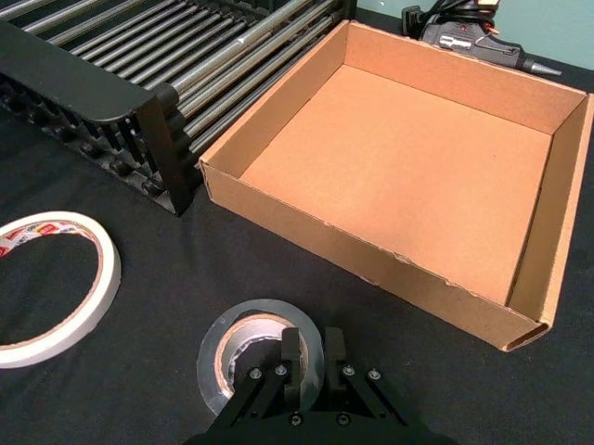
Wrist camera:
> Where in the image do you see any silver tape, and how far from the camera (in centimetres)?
(218, 348), 17.8 centimetres
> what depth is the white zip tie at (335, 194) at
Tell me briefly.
I don't see any white zip tie in this image.
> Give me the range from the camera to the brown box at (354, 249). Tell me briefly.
The estimated depth of the brown box at (354, 249) from the camera is 19.9 centimetres.
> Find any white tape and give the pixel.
(102, 269)
